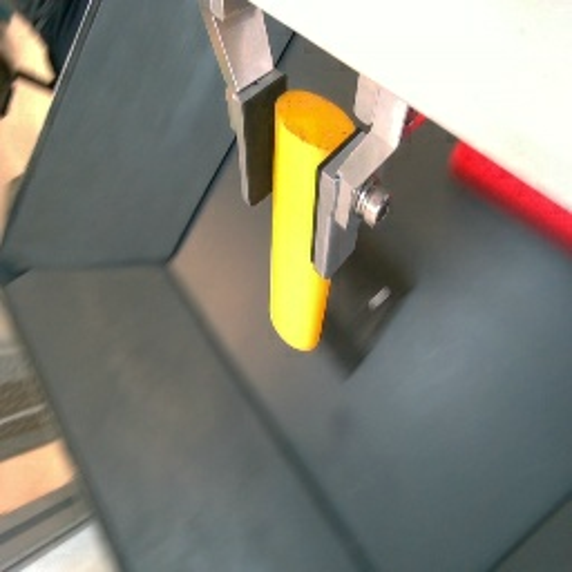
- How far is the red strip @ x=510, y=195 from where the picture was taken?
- roughly 323 mm
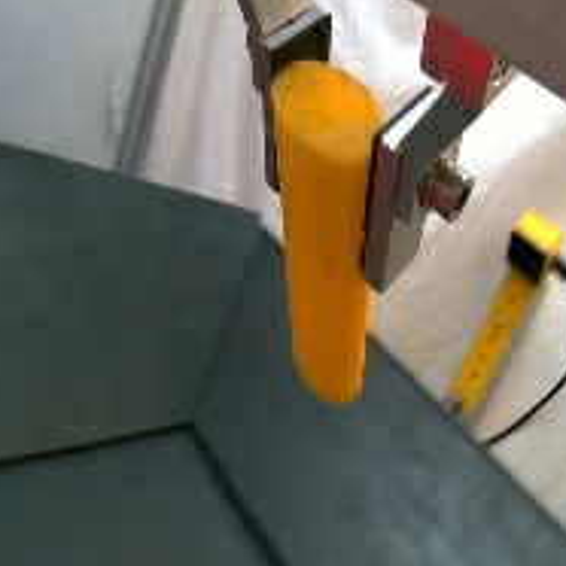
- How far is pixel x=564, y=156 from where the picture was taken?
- roughly 510 mm
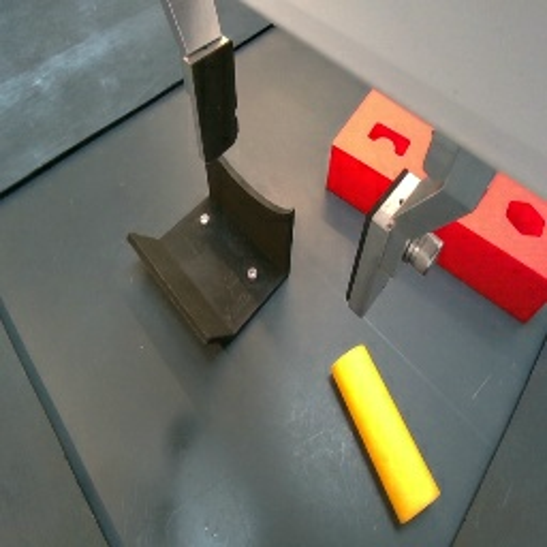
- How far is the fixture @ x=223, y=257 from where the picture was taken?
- roughly 344 mm
